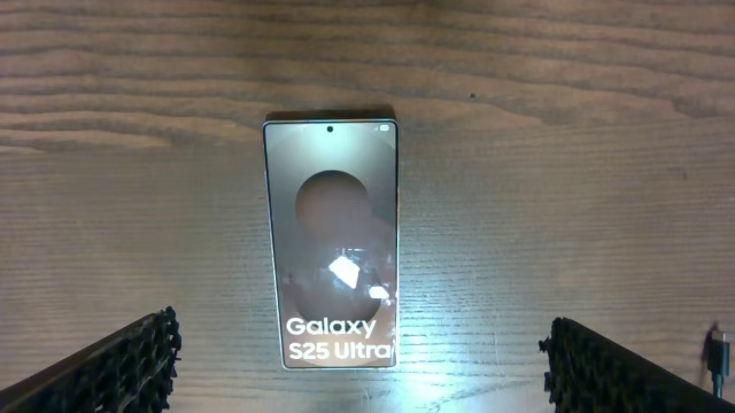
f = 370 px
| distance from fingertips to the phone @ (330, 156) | 5.3 in |
